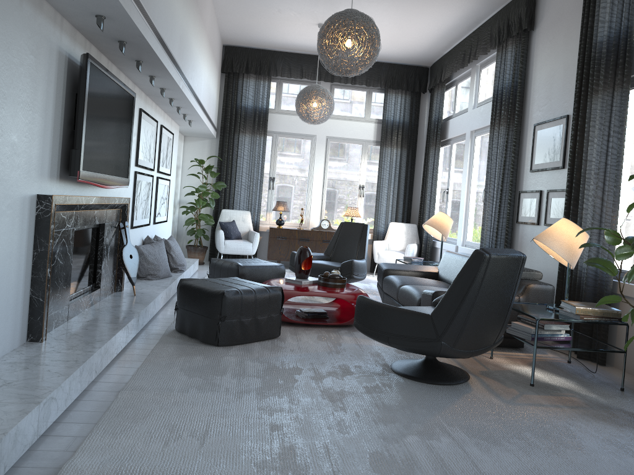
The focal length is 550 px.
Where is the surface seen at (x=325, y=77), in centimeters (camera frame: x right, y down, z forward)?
(14, -213, 843)

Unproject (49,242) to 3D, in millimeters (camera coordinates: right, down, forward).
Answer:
(-1379, 138, 2831)

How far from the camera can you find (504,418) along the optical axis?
2.68 metres

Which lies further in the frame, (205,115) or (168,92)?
(205,115)

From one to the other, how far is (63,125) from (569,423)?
3.11m

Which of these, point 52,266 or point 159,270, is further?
point 159,270

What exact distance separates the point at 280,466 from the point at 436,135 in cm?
665

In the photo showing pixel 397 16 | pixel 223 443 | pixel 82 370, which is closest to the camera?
pixel 223 443

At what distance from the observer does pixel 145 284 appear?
4.92 meters

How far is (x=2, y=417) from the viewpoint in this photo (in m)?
1.90

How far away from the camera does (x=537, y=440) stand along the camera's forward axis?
244 centimetres

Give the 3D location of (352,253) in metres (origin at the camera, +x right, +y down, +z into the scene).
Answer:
(0.41, 0.43, 6.31)

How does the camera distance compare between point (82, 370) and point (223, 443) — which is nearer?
point (223, 443)

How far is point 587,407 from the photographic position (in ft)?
9.66

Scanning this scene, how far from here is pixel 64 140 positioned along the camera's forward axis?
3.14m

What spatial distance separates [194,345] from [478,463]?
2.02 m

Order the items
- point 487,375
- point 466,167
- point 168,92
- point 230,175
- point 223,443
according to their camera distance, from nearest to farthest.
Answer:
point 223,443 < point 487,375 < point 168,92 < point 466,167 < point 230,175

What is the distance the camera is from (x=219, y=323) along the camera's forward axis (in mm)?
3559

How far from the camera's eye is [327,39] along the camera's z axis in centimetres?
419

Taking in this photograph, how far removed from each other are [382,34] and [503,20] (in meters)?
1.77

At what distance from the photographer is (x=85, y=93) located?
3.08 metres

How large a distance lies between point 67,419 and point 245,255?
5521 mm

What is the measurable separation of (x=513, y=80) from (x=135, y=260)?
409cm
